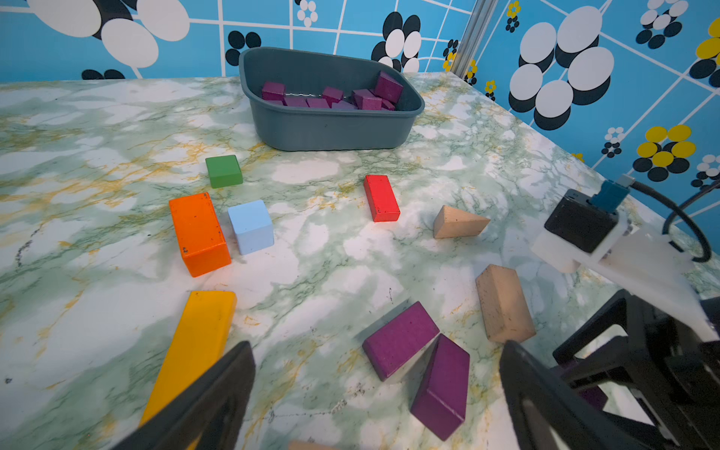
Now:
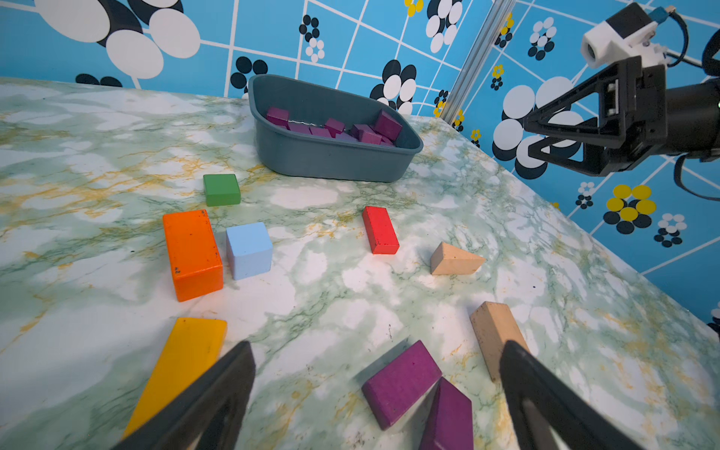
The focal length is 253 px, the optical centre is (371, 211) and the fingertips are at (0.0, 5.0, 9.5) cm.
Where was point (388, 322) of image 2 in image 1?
[389, 286]
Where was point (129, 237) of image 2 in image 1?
[145, 222]
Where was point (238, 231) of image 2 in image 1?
[238, 211]
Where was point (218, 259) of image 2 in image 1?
[221, 237]
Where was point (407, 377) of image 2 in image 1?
[404, 335]
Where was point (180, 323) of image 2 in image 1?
[193, 296]
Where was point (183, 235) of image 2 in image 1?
[188, 218]
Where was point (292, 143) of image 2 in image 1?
[287, 118]
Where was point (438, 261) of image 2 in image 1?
[440, 225]
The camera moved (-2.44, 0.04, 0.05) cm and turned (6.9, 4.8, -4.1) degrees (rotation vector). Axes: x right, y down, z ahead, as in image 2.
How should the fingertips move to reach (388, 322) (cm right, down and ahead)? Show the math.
Same point in image 1: (389, 286)
Lens distortion: small
Without the rotation = (389, 286) rotated by (-6.9, -4.8, 4.1) degrees = (361, 321)
Parallax in x = 361 - 388 = -27 px
Pixels from centre = 361 - 371 = -10 px
Depth = (focal length * move right - pixels from centre * move ahead) / parallax = (253 * (-2.44) - (-10) * 0.05) / (-27) = (-617.32 - (-0.5)) / (-27) = -616.82 / (-27) = 22.8 cm
Right of the camera: about 1.5 cm
Down from the camera: about 9.5 cm
Offset = (right, down, depth) - fingertips = (1.5, 9.5, 22.8) - (0.0, 5.0, 9.5) = (1.5, 4.5, 13.3) cm
Is that point where the fingertips would close? no
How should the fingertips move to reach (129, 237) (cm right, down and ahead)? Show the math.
Same point in image 1: (145, 222)
Lens distortion: small
Without the rotation = (145, 222) rotated by (-6.9, -4.8, 4.1) degrees = (100, 236)
Parallax in x = 100 - 129 = -29 px
Pixels from centre = 100 - 371 = -271 px
Depth = (focal length * move right - pixels from centre * move ahead) / parallax = (253 * (-2.44) - (-271) * 0.05) / (-29) = (-617.32 - (-13.55)) / (-29) = -603.77 / (-29) = 20.8 cm
Right of the camera: about -20.1 cm
Down from the camera: about 2.0 cm
Offset = (right, down, depth) - fingertips = (-20.1, 2.0, 20.8) - (0.0, 5.0, 9.5) = (-20.1, -3.0, 11.3) cm
Is that point where the fingertips would close? no
